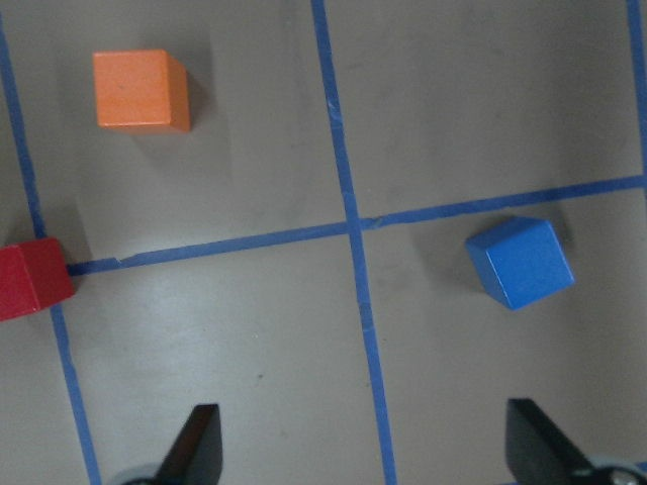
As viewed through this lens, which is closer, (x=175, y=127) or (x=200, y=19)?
(x=175, y=127)

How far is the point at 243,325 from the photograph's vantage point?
380 millimetres

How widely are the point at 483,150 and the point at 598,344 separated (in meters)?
0.186

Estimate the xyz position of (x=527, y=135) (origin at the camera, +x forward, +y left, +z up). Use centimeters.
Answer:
(36.5, -15.6, 8.3)

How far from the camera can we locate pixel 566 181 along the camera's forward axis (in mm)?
369

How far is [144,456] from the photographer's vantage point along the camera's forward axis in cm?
39.1

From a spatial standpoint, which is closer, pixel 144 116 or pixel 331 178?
pixel 144 116

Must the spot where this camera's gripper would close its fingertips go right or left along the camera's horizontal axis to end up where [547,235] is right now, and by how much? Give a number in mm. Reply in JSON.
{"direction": "right", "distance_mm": 140}

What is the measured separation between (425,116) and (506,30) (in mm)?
88

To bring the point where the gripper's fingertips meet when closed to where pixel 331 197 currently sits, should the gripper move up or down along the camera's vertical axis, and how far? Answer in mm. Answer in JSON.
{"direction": "up", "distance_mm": 93}

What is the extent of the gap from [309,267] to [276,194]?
0.063m

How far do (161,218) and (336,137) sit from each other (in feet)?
0.494

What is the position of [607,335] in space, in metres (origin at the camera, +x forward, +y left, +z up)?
(0.384, -0.230, -0.077)

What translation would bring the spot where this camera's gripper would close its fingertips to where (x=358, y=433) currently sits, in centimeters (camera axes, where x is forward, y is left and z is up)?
(23.1, -1.5, -10.2)

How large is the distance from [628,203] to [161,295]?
379 millimetres

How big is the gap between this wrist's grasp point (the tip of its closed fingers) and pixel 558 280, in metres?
0.225

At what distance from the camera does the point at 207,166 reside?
365 mm

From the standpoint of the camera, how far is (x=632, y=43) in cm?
35.8

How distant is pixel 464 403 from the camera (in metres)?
0.389

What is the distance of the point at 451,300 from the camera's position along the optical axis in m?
0.379

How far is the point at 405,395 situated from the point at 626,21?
1.112ft

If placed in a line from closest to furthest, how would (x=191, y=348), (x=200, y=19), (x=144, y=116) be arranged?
(x=144, y=116) < (x=200, y=19) < (x=191, y=348)

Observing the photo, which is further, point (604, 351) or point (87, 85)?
point (604, 351)

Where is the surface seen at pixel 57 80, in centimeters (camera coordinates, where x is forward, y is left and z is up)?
(35.6, 20.4, 12.4)

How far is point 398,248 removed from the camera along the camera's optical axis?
374 millimetres

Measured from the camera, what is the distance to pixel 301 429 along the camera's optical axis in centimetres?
39.0

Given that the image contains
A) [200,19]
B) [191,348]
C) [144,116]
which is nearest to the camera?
[144,116]
